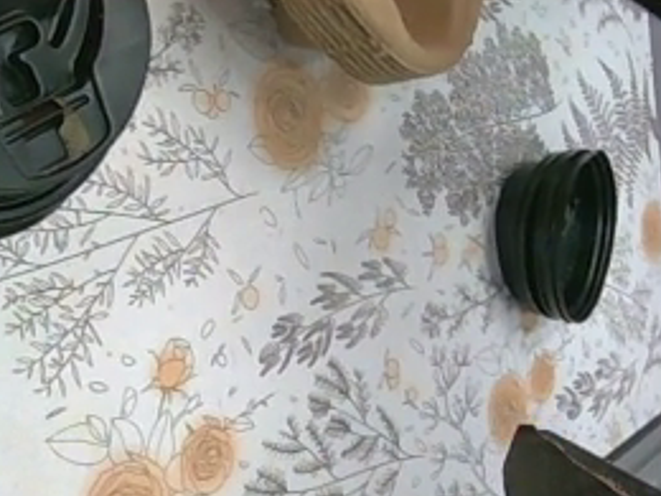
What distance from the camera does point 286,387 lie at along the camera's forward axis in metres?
0.404

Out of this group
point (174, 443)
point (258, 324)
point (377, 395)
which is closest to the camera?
point (174, 443)

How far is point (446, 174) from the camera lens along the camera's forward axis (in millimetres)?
499

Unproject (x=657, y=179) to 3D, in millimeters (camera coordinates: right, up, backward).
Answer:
(216, 44, -697)

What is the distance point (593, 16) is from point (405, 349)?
0.895ft

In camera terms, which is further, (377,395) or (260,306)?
(377,395)

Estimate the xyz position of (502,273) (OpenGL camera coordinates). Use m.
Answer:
(0.089, -0.014, -0.537)

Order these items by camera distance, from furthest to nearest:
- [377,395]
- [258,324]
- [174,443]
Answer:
[377,395]
[258,324]
[174,443]

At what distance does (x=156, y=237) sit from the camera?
0.353 meters

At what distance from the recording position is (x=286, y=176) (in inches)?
16.07

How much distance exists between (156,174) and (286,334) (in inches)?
3.57

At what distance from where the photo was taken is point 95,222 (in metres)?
0.333

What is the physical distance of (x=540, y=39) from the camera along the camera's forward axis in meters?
0.576

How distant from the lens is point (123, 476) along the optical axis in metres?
0.337

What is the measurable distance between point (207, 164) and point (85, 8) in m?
0.169

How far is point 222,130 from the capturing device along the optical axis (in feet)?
1.251

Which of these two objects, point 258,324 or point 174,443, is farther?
point 258,324

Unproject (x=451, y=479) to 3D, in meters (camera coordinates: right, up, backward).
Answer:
(0.059, -0.115, -0.496)

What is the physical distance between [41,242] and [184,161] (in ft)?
0.229

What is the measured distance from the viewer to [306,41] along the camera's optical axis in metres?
0.418

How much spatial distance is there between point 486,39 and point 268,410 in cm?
24.3

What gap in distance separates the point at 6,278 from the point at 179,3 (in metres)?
0.125
